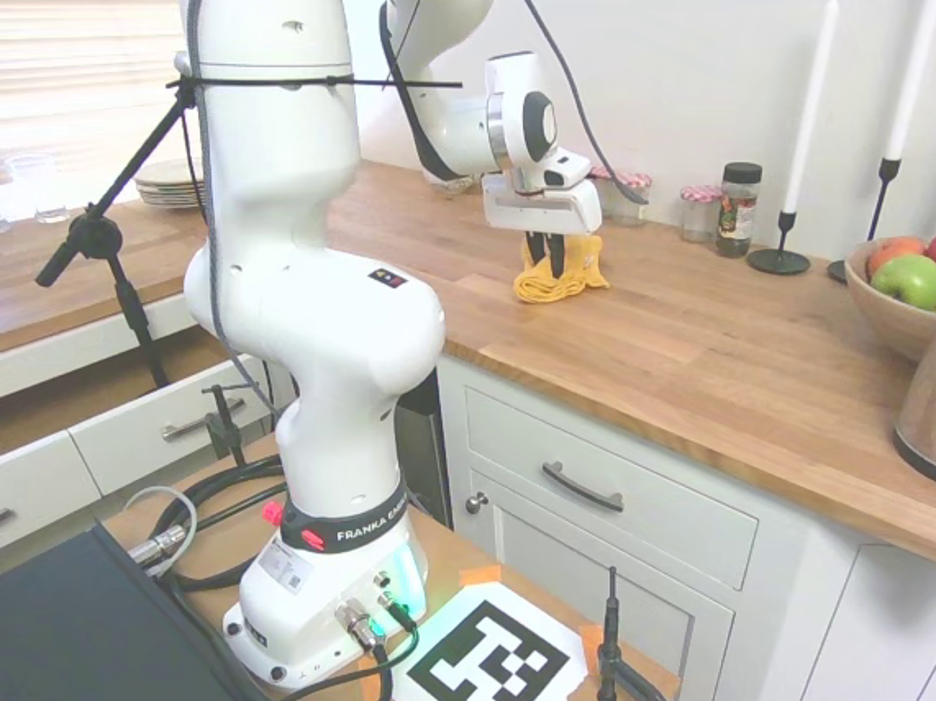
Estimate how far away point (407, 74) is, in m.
0.718
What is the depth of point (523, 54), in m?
0.844
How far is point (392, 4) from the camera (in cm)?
64.0
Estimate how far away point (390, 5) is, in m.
0.649
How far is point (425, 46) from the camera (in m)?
0.667
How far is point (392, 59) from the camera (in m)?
0.703
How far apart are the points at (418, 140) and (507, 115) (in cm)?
11.8
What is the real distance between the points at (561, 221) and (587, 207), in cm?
5.2
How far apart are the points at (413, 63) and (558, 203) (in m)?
0.315
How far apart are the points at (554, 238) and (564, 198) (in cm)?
7.7
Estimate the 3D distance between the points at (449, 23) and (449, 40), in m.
0.024
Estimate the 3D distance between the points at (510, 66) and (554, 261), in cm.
29.8
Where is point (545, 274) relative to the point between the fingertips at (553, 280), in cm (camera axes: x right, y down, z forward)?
-1.4, -0.8, -1.5
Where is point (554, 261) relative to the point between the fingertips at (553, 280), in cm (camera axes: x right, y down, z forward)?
0.1, -2.5, -4.1
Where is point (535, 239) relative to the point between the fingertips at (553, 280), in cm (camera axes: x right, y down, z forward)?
-3.1, -5.8, -4.6
